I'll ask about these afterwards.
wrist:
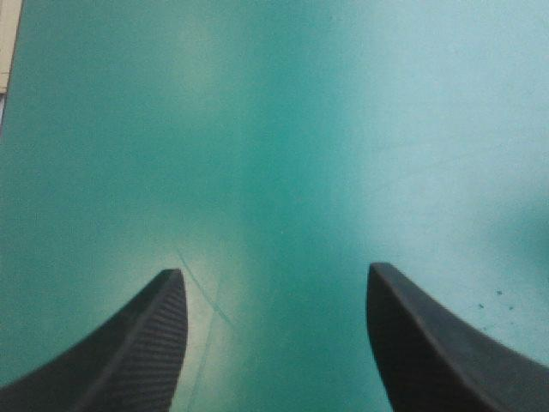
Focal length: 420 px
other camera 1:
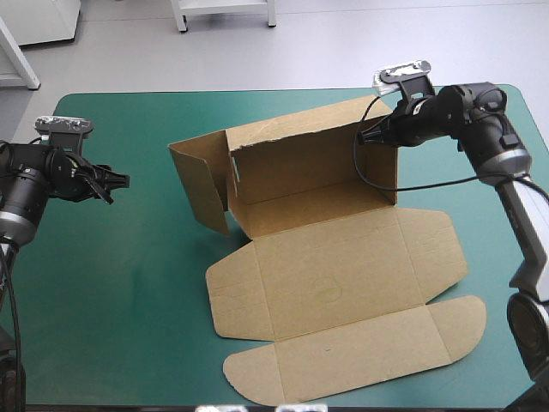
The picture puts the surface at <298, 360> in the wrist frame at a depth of 26.2 centimetres.
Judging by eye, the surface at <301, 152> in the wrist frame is 28.9 centimetres from the camera.
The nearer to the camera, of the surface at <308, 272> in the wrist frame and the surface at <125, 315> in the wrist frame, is the surface at <125, 315> in the wrist frame.
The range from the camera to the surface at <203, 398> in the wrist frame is 27.0 centimetres.
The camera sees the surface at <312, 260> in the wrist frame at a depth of 27.3 centimetres.
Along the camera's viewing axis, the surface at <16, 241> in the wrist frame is 31.9 centimetres out.
